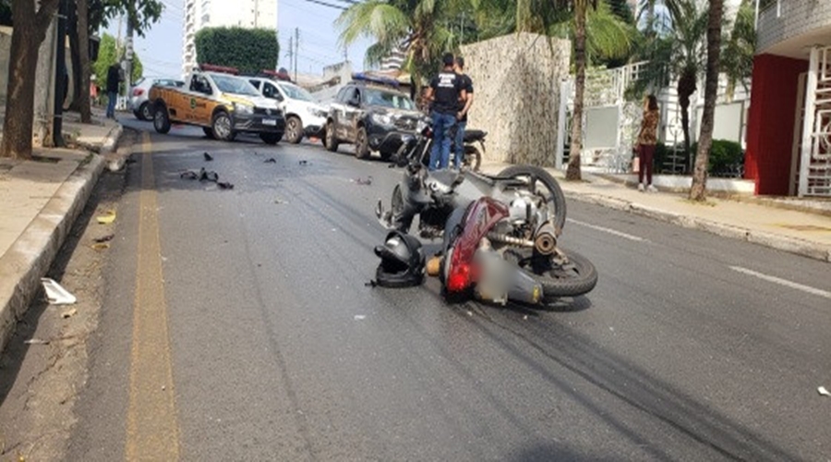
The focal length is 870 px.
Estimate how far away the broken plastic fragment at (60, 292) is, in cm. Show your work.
Endpoints: (41, 278), (74, 303)
Physical size ≈ 28.2 cm
Size in the image = sqrt((74 - 41)^2 + (303 - 278)^2) = 41 px
Depth = focal length * physical size / size in the image = 870 * 28.2 / 41 = 598.4 cm
